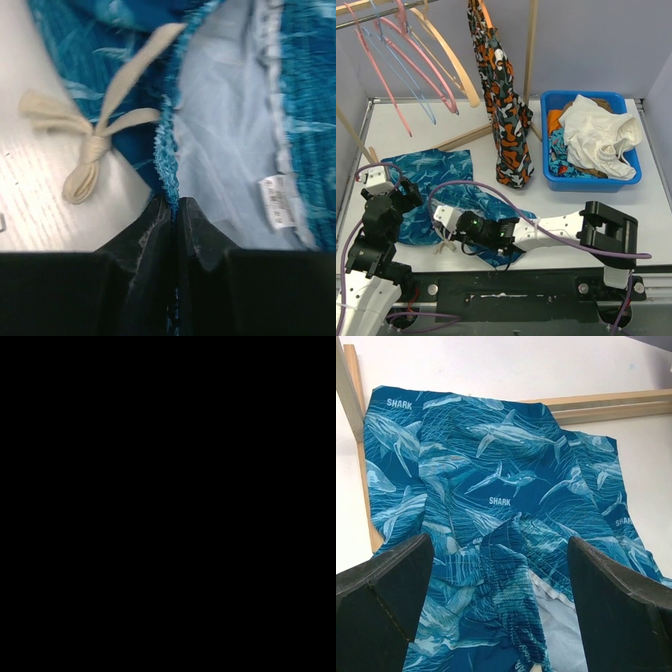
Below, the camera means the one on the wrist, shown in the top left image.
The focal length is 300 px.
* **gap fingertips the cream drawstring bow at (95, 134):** 0.067 m
